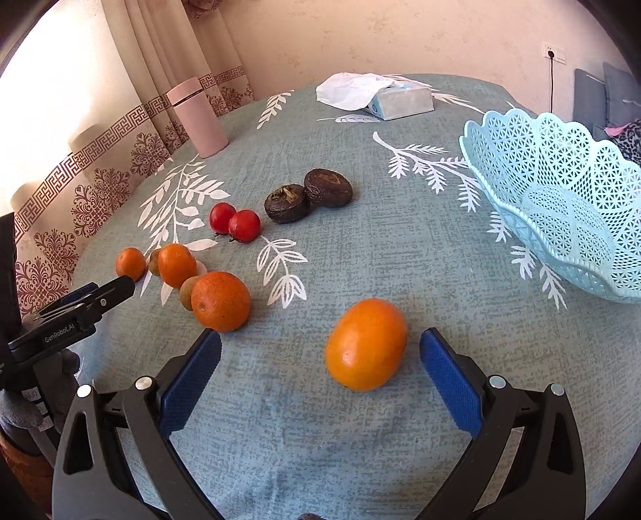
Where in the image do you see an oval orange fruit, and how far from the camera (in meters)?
(365, 344), 0.093 meters

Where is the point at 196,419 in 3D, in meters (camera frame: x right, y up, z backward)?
(-0.071, -0.093, -0.110)

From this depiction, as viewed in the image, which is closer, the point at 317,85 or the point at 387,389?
the point at 387,389

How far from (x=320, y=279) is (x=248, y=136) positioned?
0.357m

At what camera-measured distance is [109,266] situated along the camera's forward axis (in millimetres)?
256

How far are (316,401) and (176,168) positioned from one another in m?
0.474

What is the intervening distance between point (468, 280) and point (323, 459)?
0.125 m

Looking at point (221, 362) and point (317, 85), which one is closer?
point (221, 362)

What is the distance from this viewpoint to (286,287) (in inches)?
6.43

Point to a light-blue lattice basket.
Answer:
(561, 207)

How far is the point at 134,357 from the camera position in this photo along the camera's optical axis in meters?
0.150

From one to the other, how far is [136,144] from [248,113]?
0.989 feet

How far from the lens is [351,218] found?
0.189 meters

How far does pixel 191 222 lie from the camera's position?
25.7 centimetres

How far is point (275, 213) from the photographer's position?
198 mm

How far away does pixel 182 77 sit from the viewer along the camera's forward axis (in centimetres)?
53.7

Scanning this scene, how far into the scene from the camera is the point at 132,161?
1.519 feet

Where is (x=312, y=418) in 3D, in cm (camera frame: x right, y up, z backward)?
(-0.3, -7.5, -10.2)
